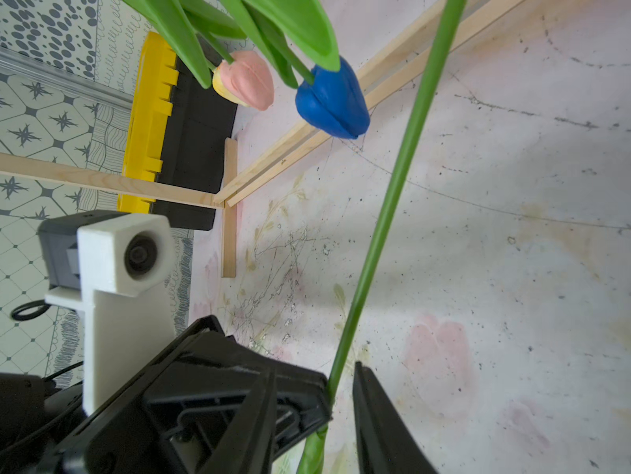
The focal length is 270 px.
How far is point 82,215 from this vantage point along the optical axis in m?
0.117

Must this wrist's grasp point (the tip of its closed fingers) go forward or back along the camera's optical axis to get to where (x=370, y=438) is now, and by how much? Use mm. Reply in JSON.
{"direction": "back", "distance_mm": 21}

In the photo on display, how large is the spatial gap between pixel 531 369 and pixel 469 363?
0.035 metres

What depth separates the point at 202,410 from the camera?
0.381ft

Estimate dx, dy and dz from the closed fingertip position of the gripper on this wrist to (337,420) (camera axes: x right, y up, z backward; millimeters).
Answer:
(23, -123, -174)

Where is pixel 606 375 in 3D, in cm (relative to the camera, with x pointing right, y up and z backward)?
(14.9, -6.6, -13.9)

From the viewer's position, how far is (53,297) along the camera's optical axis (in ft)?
0.382

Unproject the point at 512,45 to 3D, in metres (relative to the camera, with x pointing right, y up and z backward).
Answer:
(0.139, 0.126, -0.186)

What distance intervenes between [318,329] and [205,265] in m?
0.421

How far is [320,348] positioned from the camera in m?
0.301

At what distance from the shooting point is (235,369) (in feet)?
0.419

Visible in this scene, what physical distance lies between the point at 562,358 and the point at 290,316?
0.264 metres

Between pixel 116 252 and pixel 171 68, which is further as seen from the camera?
pixel 171 68

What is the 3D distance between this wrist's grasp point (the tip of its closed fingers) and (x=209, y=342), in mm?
75

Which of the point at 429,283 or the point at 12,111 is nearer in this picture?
the point at 429,283

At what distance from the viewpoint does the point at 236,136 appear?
0.567 m

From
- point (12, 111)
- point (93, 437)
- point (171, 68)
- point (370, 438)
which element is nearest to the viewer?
point (370, 438)

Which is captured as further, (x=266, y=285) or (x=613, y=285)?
(x=266, y=285)

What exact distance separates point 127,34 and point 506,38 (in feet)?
2.293

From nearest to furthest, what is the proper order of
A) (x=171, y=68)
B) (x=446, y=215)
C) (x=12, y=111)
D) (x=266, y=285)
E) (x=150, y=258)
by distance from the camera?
1. (x=150, y=258)
2. (x=446, y=215)
3. (x=266, y=285)
4. (x=171, y=68)
5. (x=12, y=111)

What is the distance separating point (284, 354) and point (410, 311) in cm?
19.4

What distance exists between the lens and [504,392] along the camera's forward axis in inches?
6.72

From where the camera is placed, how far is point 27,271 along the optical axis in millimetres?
541

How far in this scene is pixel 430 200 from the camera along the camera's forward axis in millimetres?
221

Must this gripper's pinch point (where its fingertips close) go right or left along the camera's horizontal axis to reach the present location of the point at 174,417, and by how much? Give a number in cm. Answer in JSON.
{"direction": "left", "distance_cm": 6.2}

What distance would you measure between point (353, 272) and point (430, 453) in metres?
0.145

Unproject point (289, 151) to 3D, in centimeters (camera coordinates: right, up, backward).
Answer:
(-3.6, 10.8, -35.7)
